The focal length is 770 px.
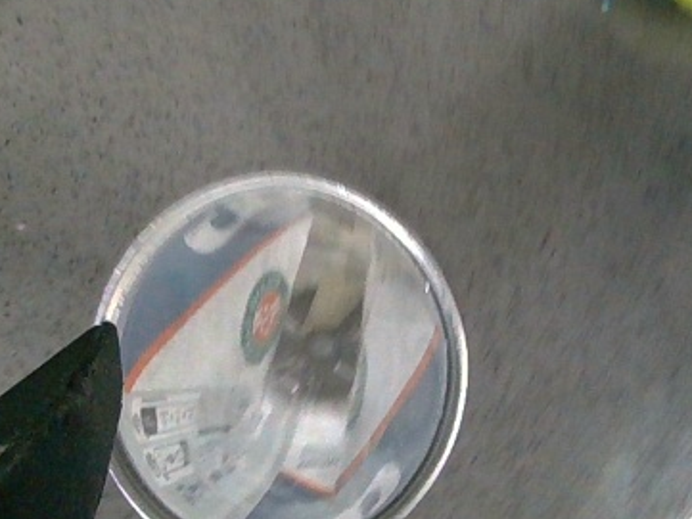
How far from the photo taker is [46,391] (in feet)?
0.28

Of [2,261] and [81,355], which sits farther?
[2,261]

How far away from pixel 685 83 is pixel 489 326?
0.16m

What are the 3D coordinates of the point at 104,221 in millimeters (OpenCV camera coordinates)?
(-115, -19, 366)

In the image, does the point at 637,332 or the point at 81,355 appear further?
the point at 637,332

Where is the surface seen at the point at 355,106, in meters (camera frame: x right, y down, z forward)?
(0.005, -0.076, 0.373)

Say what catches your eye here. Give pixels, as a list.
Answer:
- can (280, 368)

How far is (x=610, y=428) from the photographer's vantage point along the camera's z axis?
36.0cm

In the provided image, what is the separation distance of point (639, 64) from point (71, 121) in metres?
0.28

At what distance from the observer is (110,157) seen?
369 millimetres

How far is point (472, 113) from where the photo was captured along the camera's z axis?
14.69 inches

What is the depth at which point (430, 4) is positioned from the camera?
379mm

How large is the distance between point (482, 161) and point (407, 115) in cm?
4.3

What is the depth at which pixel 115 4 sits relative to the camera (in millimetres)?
377

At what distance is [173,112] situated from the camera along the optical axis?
372 millimetres

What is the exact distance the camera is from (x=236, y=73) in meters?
0.37

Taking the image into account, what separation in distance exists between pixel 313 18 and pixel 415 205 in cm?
10.8
